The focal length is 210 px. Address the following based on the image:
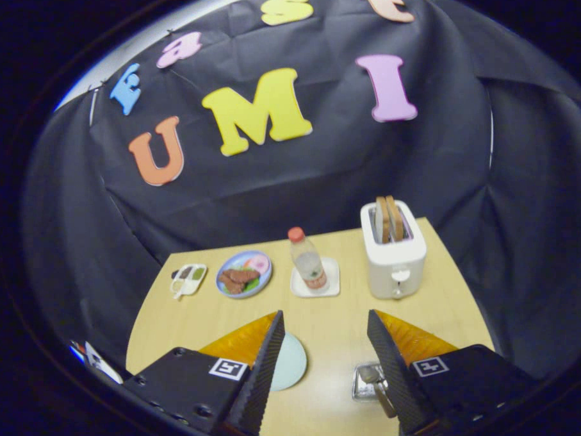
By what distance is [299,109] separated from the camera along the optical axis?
585mm

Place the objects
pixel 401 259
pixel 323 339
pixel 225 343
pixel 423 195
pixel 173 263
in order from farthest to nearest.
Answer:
pixel 173 263, pixel 423 195, pixel 323 339, pixel 401 259, pixel 225 343

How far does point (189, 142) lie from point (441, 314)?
3.295 ft

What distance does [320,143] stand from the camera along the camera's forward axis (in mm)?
641

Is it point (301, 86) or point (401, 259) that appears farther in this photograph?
point (301, 86)

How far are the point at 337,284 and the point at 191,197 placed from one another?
27.32 inches

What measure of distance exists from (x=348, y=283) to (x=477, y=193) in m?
0.716

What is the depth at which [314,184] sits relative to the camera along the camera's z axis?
725 millimetres

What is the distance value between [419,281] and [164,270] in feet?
3.183

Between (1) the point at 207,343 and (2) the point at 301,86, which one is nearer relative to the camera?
(1) the point at 207,343

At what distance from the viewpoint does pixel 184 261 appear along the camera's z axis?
0.816 metres

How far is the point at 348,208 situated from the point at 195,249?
30.67 inches

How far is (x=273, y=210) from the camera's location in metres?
0.805

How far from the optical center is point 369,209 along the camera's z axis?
19.51 inches

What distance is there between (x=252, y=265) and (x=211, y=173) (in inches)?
16.69

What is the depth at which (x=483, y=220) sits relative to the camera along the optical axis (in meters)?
0.594

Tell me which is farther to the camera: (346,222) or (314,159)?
(346,222)

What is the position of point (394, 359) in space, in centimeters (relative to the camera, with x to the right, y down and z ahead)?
(4.6, 7.8, 6.6)

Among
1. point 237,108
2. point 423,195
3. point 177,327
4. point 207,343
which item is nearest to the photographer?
point 207,343

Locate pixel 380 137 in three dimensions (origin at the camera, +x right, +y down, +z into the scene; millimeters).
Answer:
(289, -315, 594)

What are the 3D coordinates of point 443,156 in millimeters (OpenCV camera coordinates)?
(550, -273, 575)

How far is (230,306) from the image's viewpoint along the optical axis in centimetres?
53.9

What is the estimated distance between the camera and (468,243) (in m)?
0.717
